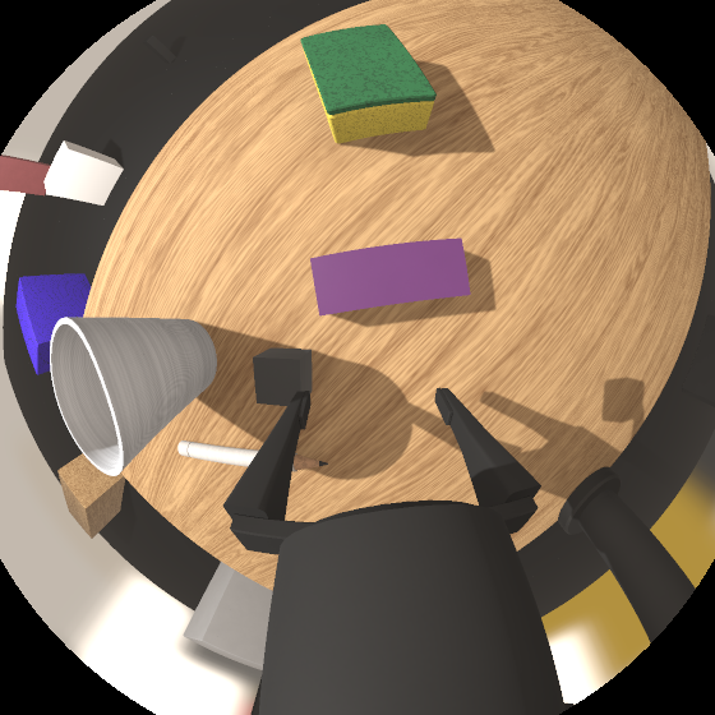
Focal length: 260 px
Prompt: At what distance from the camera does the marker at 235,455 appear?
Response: approximately 0.168 m

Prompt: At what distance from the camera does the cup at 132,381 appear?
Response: approximately 0.079 m

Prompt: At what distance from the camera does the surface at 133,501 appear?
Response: approximately 1.157 m

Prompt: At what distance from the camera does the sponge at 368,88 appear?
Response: approximately 0.084 m

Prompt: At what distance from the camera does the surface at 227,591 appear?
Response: approximately 0.587 m

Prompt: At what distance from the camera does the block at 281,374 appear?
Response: approximately 0.134 m

